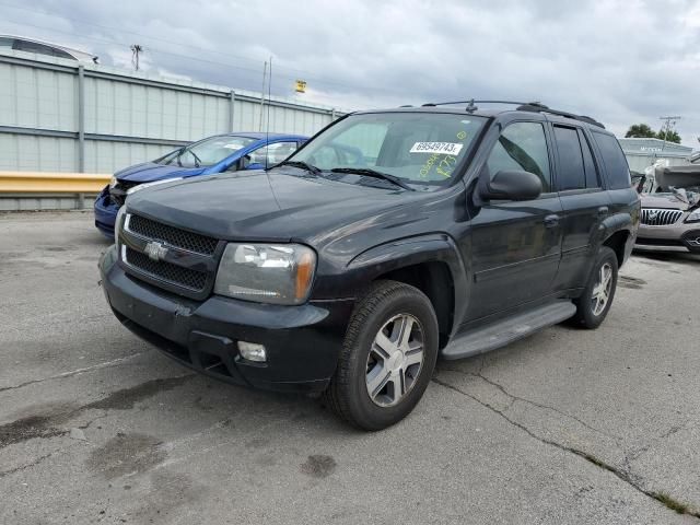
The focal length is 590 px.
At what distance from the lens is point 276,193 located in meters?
3.41

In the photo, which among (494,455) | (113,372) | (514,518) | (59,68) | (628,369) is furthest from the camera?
(59,68)

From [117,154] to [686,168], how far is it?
11672mm

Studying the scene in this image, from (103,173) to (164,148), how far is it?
154cm

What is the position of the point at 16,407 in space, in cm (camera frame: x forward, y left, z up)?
(325, 183, -80)

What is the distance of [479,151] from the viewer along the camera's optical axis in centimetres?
378

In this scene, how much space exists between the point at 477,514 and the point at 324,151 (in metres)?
2.81

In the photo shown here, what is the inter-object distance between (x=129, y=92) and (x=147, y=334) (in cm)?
1038

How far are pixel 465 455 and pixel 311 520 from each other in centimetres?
99

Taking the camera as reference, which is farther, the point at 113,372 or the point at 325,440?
the point at 113,372

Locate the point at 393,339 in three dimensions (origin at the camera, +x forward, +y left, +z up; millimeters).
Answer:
(3248, -237, -423)

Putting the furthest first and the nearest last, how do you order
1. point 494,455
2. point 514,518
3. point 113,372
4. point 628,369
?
point 628,369 > point 113,372 > point 494,455 > point 514,518

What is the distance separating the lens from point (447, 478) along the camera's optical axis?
114 inches

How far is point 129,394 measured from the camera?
3492 millimetres

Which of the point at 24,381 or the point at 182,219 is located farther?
the point at 24,381

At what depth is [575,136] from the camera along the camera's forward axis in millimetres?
5004

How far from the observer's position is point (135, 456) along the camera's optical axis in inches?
112

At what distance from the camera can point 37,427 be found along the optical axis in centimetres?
305

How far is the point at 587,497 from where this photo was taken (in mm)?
2812

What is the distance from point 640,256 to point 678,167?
254 centimetres

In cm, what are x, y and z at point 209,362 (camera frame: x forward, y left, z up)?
(290, 69, -49)

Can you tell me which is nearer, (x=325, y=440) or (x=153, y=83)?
(x=325, y=440)

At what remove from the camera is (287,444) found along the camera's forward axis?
3.09 m
